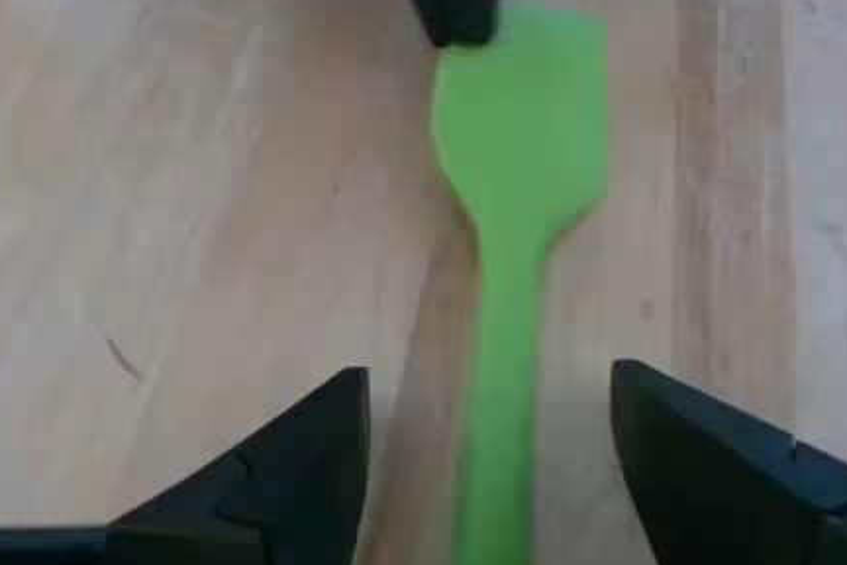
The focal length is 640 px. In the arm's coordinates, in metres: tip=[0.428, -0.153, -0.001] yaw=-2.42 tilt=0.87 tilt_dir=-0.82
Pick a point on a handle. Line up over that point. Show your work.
Handle: pixel (497, 428)
Going straight down, the gripper lands at: (482, 392)
Offset right in the picture ≈ 0.003 m
Offset up in the picture ≈ -0.006 m
Picture right, in the arm's axes = (cos(yaw), sin(yaw)) = (cos(-2.42), sin(-2.42)) = (-0.751, -0.661)
Picture up, in the arm's axes = (-sin(yaw), cos(yaw)) = (0.661, -0.751)
Move = offset right · picture right + offset up · picture up = 0.003 · (-0.751, -0.661) + (-0.006) · (0.661, -0.751) = (-0.006, 0.003) m
Goal = tip + move = (0.428, -0.153) + (-0.006, 0.003) = (0.422, -0.150) m
Length of the move = √((-0.006)² + 0.003²) = 0.007 m
Lined up to begin with (within 0.02 m)? 0.007 < 0.02, so yes
